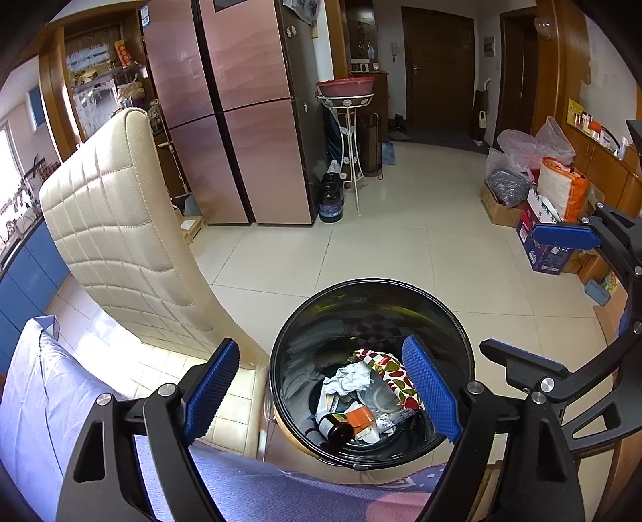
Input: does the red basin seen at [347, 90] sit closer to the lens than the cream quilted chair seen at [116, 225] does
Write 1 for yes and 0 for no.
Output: 0
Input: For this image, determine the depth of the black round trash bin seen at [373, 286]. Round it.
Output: 31 cm
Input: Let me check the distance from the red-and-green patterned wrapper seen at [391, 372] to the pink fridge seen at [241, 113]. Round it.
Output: 127 cm
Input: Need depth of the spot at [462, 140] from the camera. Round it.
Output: 258 cm
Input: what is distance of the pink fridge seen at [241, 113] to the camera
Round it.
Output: 101 cm
